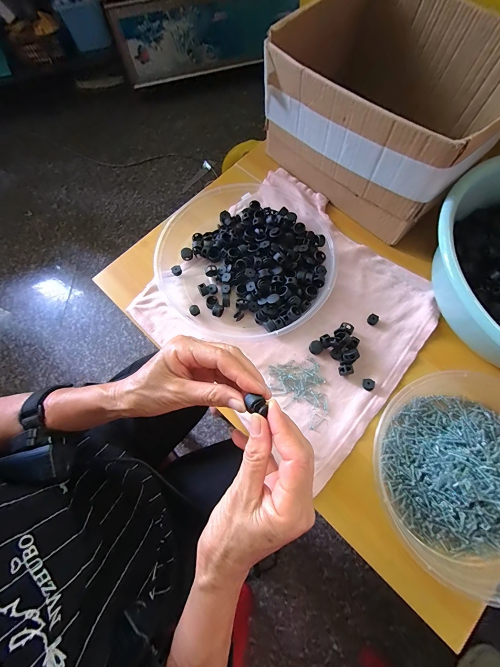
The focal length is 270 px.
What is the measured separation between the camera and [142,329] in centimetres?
36.6

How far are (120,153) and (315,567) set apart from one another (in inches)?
65.16

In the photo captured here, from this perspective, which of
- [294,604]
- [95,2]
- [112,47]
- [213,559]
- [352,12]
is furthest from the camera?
[112,47]

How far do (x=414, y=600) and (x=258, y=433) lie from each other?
28.0 cm

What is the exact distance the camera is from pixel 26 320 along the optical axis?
3.045 ft

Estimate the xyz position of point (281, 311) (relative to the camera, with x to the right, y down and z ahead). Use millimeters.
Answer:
(41, -28, 350)

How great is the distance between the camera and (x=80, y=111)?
125.2cm

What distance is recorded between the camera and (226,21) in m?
1.05

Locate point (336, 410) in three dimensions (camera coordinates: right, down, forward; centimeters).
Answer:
(10.4, 9.3, 32.9)

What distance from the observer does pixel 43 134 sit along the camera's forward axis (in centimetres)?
121.3

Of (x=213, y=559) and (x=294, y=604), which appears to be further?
(x=294, y=604)

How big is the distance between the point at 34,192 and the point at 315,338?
132.1 centimetres

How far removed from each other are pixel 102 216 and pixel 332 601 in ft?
4.74

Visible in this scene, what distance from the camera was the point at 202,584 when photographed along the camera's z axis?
201mm

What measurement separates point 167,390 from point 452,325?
1.173 feet

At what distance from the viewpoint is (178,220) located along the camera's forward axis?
381 mm

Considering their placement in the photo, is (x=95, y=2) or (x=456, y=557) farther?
(x=95, y=2)

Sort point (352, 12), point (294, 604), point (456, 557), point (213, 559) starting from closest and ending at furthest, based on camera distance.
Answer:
point (213, 559)
point (456, 557)
point (352, 12)
point (294, 604)

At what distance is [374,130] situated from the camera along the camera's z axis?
29.4cm

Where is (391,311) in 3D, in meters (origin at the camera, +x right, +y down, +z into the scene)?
(0.190, -0.030, 0.366)

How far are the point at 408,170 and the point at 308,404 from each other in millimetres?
287

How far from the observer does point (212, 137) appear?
4.052 feet

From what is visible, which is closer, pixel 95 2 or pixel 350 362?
pixel 350 362
